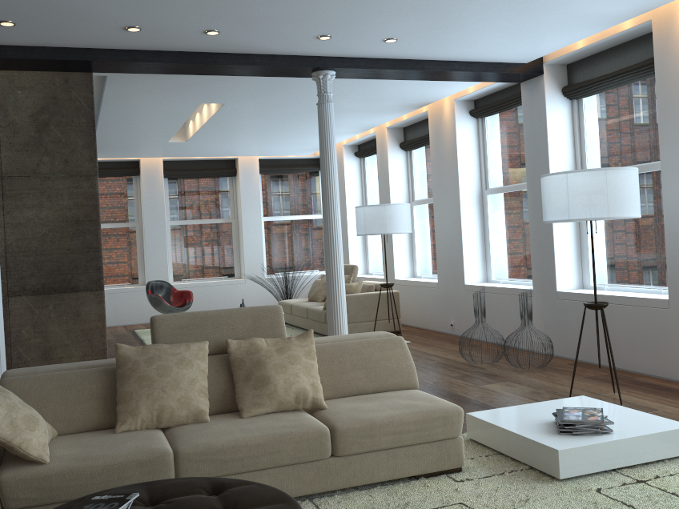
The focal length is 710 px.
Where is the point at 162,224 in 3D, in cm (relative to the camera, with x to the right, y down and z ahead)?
(-326, -55, 1294)

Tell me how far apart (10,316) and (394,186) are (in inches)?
251

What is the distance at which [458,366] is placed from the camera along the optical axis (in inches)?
279

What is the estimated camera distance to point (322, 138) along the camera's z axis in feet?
21.6

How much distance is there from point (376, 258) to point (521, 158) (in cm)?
443

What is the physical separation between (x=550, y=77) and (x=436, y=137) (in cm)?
230

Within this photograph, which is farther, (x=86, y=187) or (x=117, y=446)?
(x=86, y=187)

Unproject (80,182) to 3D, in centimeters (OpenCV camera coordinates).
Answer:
(-224, -63, 607)

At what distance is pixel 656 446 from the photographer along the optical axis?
12.8 ft

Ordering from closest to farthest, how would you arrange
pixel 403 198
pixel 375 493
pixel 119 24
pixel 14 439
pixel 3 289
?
pixel 14 439, pixel 375 493, pixel 119 24, pixel 3 289, pixel 403 198

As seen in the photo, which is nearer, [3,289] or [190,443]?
[190,443]

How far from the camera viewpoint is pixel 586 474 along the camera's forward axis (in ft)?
12.4

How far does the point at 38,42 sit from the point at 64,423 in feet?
10.6

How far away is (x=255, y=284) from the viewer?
13.6 m

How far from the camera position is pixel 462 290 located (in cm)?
904

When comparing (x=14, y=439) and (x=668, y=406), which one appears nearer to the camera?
(x=14, y=439)

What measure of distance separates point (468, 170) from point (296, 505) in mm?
6913

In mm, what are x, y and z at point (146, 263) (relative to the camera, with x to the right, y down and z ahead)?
(-3522, 167, 12845)

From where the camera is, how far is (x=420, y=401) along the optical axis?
13.2 ft

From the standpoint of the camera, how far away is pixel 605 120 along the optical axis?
701 cm

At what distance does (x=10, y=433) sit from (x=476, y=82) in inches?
247

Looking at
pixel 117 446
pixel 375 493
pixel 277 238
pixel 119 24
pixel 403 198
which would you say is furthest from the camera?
pixel 277 238

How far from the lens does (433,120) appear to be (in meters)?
9.45
